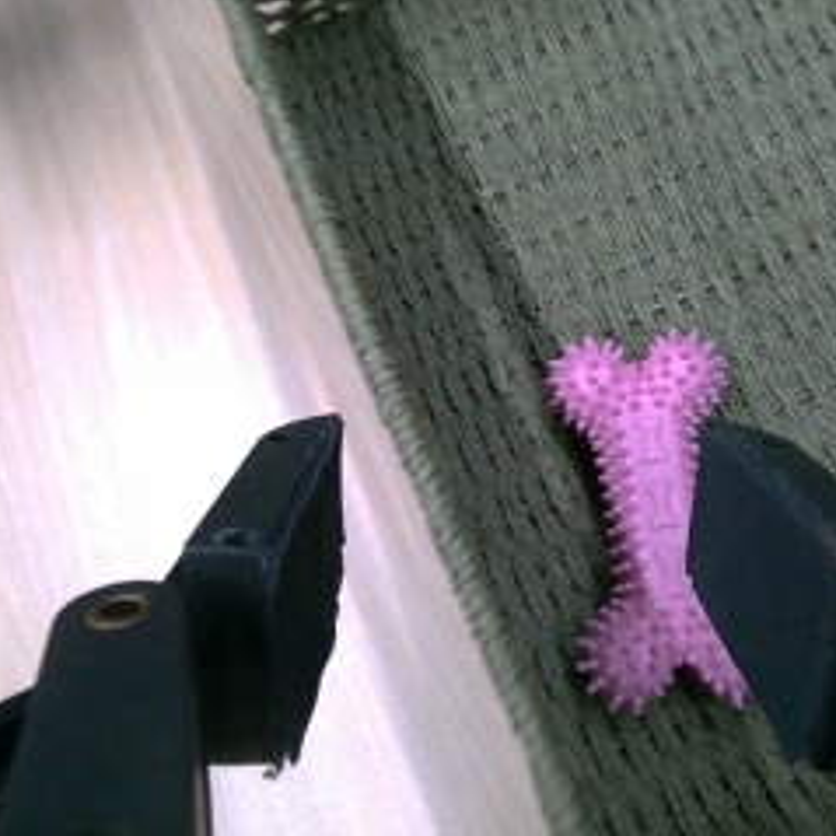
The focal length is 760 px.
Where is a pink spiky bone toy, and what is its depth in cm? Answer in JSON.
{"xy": [648, 505], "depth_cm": 23.3}
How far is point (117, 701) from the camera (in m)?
0.057
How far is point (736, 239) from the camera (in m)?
0.287
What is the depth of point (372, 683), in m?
0.260
